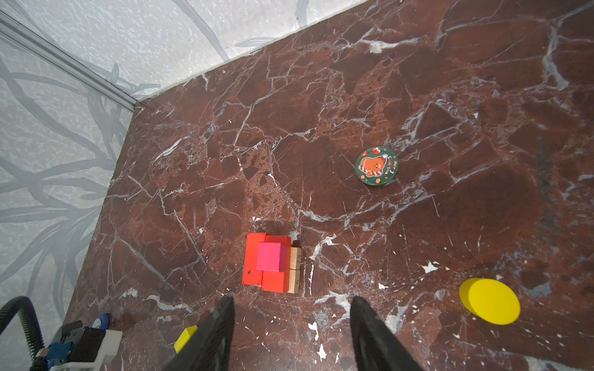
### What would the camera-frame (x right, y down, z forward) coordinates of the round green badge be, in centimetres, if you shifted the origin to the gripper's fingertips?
(10.7, -7.2, 16.1)

